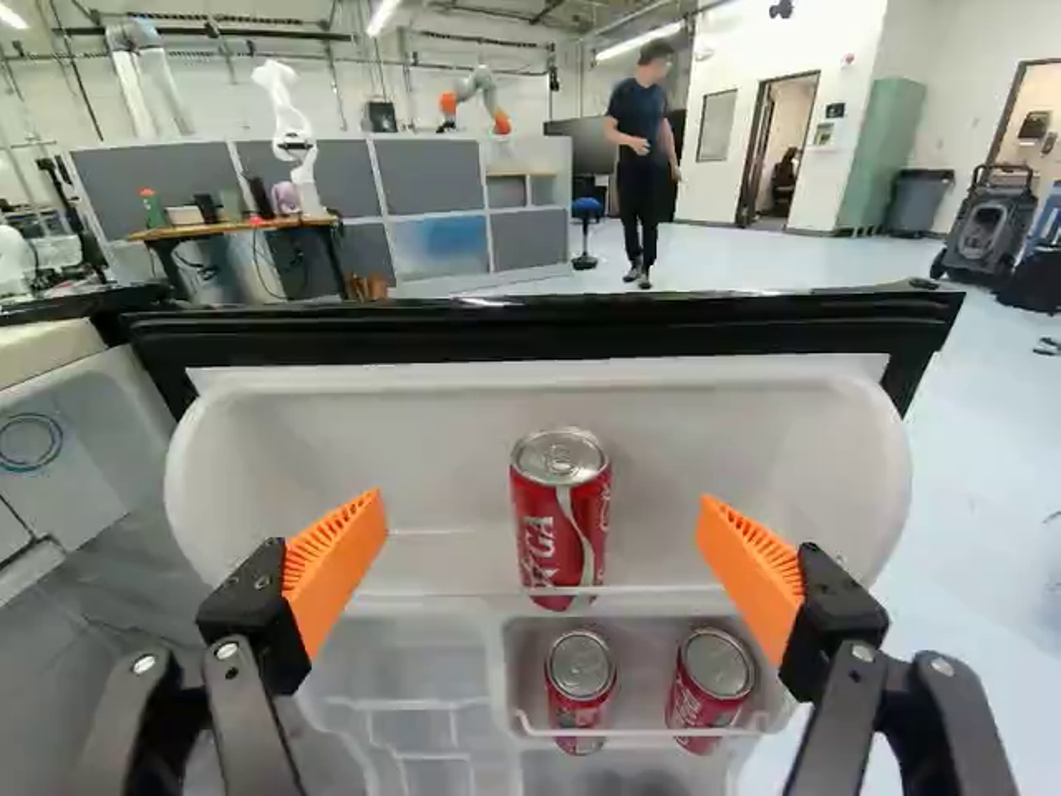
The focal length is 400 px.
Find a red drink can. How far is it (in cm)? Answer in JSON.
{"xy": [561, 471], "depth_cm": 20.4}
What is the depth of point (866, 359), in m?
0.217
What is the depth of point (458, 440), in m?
0.250
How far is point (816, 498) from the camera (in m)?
0.239
